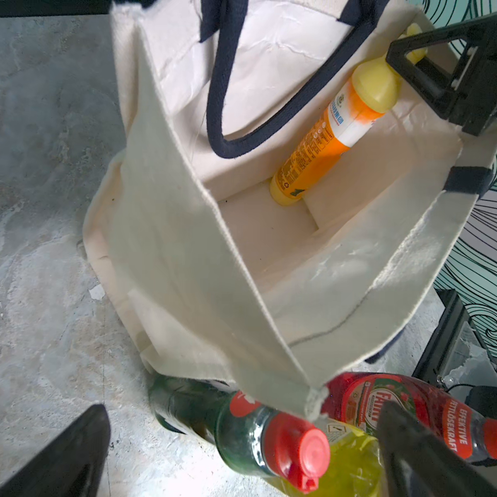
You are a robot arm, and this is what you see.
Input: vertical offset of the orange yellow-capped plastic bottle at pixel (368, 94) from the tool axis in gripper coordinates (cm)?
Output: 9.6 centimetres up
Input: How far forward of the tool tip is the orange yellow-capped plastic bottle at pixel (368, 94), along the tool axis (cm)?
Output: 25.4 centimetres
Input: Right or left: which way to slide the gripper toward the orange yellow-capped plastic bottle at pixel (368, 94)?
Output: right
